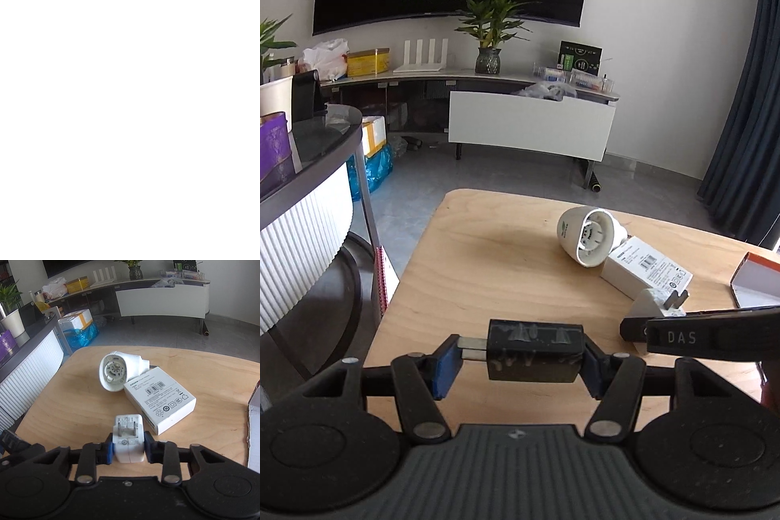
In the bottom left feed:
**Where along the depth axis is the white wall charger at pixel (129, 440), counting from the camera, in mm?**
112

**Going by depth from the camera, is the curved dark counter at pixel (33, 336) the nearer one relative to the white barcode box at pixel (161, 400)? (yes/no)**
No

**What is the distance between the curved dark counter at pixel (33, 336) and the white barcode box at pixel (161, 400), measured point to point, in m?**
0.446

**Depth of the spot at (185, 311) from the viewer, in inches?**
33.9

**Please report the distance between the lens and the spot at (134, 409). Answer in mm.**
200

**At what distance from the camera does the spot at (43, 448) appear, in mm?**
123

